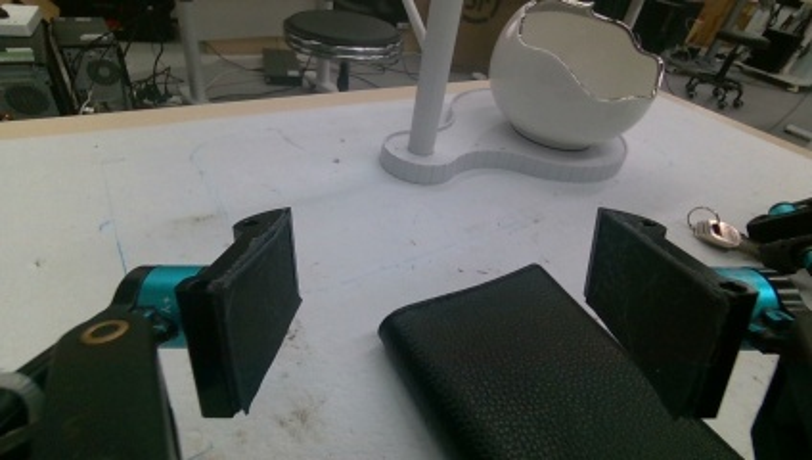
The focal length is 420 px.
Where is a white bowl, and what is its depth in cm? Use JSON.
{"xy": [590, 100], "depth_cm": 29.9}
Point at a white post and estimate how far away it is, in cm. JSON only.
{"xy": [435, 43], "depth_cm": 26.7}
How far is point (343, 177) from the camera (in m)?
0.298
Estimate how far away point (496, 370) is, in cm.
16.4
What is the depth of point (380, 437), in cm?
15.7
